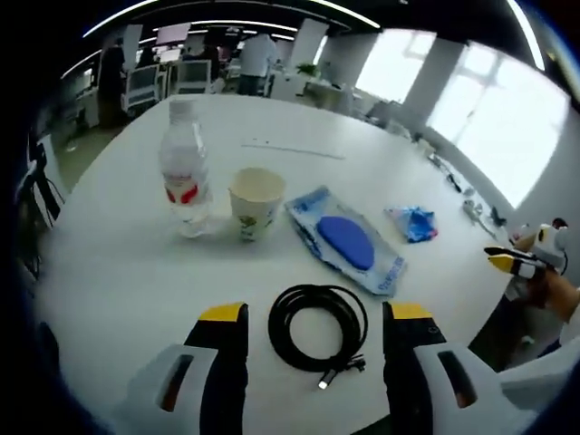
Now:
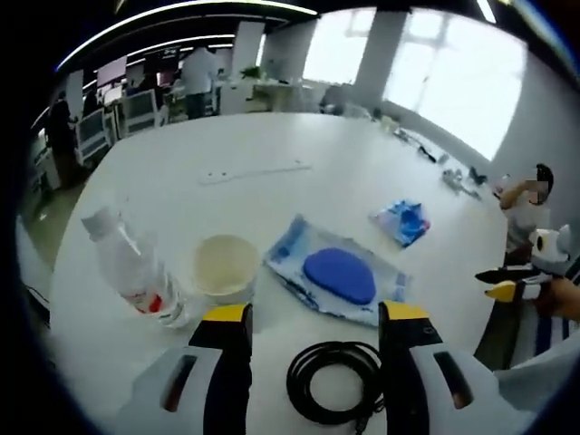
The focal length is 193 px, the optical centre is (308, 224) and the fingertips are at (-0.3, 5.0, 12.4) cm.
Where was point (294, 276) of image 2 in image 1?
[308, 226]
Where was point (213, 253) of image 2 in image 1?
[248, 176]
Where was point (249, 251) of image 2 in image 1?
[279, 182]
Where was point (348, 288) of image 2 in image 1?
[351, 252]
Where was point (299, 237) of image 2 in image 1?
[319, 200]
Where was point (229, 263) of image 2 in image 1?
[261, 183]
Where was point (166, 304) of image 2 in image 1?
[198, 199]
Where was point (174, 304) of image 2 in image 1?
[203, 208]
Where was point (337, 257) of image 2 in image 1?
[348, 227]
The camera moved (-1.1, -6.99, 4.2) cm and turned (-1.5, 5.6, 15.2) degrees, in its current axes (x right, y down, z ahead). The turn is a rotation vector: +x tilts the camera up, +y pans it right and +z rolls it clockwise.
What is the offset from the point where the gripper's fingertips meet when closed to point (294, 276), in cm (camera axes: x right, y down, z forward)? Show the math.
Match in image 1: (308, 226)
Lens distortion: small
Corrected for the turn = (308, 226) rotated by (1.5, -5.6, -15.2) degrees = (289, 223)
Parallax in y = 223 - 276 = -53 px
Pixels from centre = 223 - 224 = -1 px
Depth = (focal length * move down - pixels from centre * move ahead) / parallax = (193 * (-6.99) - (-1) * 4.2) / (-53) = (-1349.07 - (-4.2)) / (-53) = -1344.87 / (-53) = 25.4 cm
Right of the camera: about -1.9 cm
Down from the camera: about 7.2 cm
From the fingertips = (right, down, depth) - fingertips = (-1.9, 7.2, 25.4) - (-0.3, 5.0, 12.4) = (-1.6, 2.2, 13.0) cm
If I closed now, would that point be between the fingertips? no
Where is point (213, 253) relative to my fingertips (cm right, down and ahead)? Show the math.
Match in image 1: (248, 176)
Lens distortion: small
Corrected for the turn = (248, 176) rotated by (1.5, -5.6, -15.2) degrees = (215, 189)
Parallax in y = 189 - 253 = -64 px
Pixels from centre = 189 - 224 = -35 px
Depth = (focal length * move down - pixels from centre * move ahead) / parallax = (193 * (-6.99) - (-35) * 4.2) / (-64) = (-1349.07 - (-147)) / (-64) = -1202.07 / (-64) = 18.8 cm
Right of the camera: about -10.3 cm
Down from the camera: about 3.2 cm
From the fingertips = (right, down, depth) - fingertips = (-10.3, 3.2, 18.8) - (-0.3, 5.0, 12.4) = (-10.0, -1.8, 6.4) cm
If I closed now, would that point be between the fingertips? no
